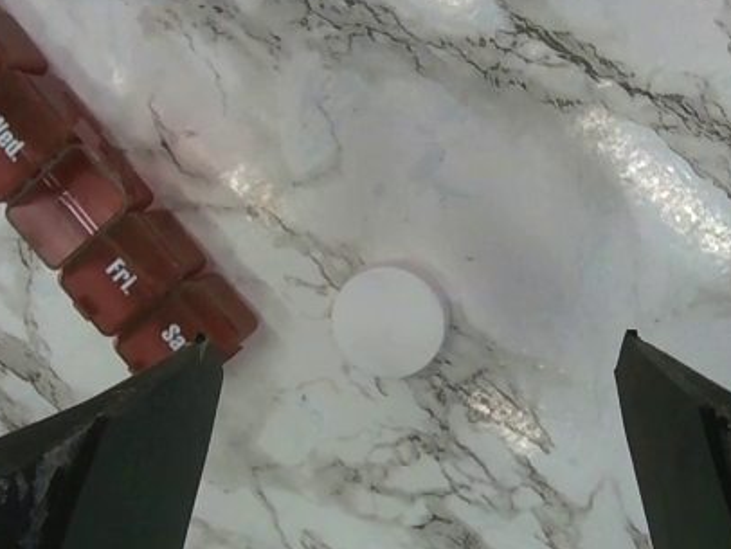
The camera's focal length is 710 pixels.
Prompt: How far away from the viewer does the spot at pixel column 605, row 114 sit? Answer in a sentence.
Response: From the lens, the spot at pixel column 605, row 114 is about 22.0 cm away.

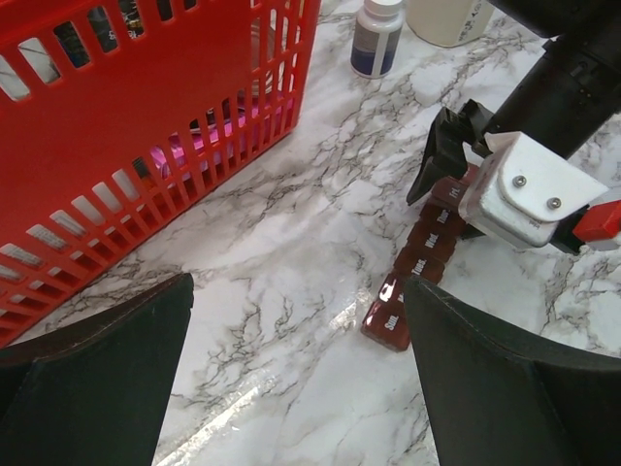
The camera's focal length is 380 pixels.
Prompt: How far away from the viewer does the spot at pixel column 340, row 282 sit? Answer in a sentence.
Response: From the lens, the spot at pixel column 340, row 282 is about 33.6 cm away.

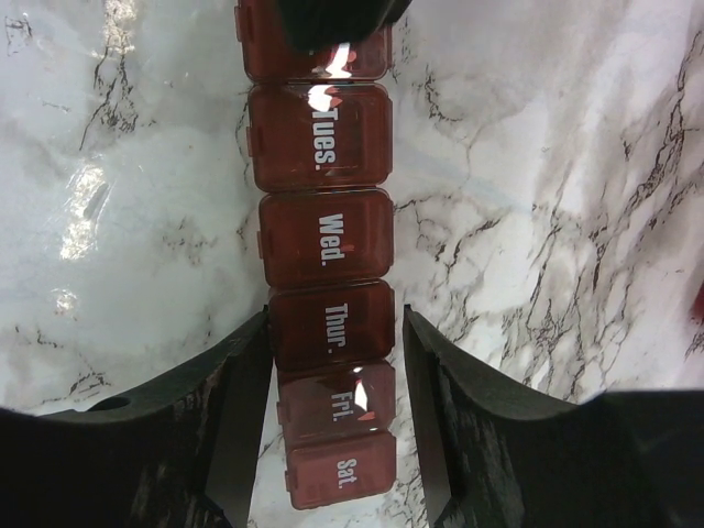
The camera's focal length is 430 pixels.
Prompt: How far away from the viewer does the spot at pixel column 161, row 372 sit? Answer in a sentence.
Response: From the lens, the spot at pixel column 161, row 372 is about 15.1 cm away.

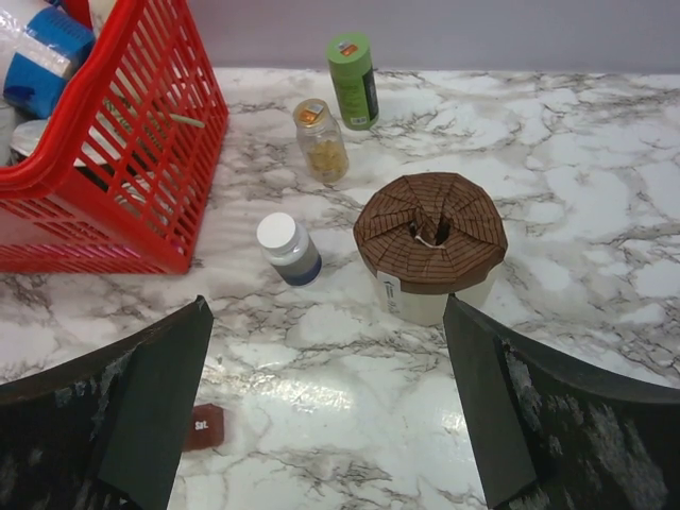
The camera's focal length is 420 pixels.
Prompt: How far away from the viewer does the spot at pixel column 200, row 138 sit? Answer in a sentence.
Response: From the lens, the spot at pixel column 200, row 138 is about 49.6 cm away.

